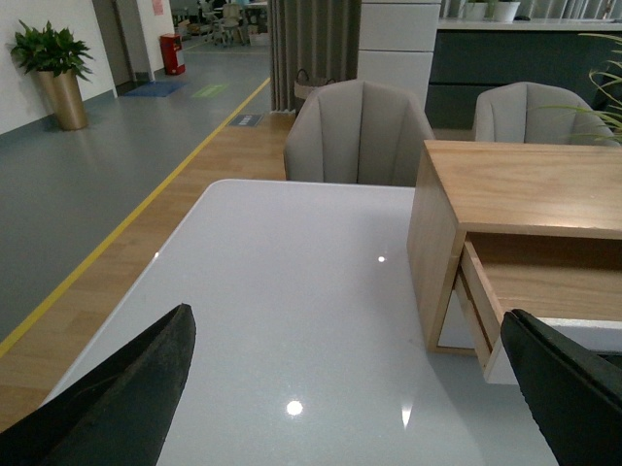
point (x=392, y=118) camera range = 1045 mm
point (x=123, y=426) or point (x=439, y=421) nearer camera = Point (x=123, y=426)
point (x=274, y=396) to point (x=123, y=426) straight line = 430 mm
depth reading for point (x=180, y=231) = 800 mm
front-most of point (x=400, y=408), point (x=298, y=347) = Point (x=400, y=408)
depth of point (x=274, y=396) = 470 mm
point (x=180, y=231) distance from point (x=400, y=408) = 553 mm
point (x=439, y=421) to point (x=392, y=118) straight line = 808 mm
